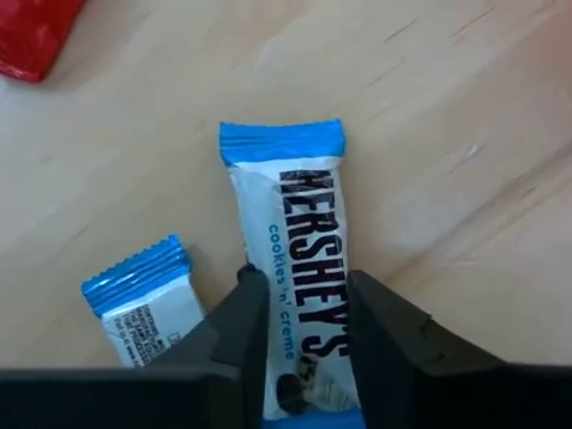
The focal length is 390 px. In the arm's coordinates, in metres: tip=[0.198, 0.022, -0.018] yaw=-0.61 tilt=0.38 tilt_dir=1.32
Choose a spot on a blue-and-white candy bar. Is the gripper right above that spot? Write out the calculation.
Blue-and-white candy bar: pixel (288, 191)
Going straight down, the gripper lands at: (304, 287)
Error right in the image ≈ -0.003 m
Error up in the image ≈ 0.026 m
Image right, in the arm's axes = (cos(yaw), sin(yaw)) = (cos(-0.61), sin(-0.61)) = (0.820, -0.573)
Image up, in the arm's axes = (-sin(yaw), cos(yaw)) = (0.573, 0.820)
Move = error right × image right + error up × image up = -0.003 × (0.820, -0.573) + 0.026 × (0.573, 0.820) = (0.012, 0.023) m
New position = tip + move = (0.198, 0.022) + (0.012, 0.023) = (0.210, 0.045) m
Distance to move = √(0.012² + 0.023²) = 0.026 m
Lined up (within 0.02 m)? 0.026 ≥ 0.02, so no
